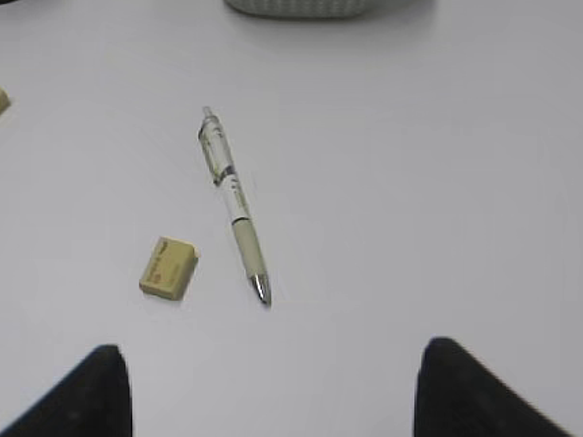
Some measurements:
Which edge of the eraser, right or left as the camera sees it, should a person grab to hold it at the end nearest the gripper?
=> right
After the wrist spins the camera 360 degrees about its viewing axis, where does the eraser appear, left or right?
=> left
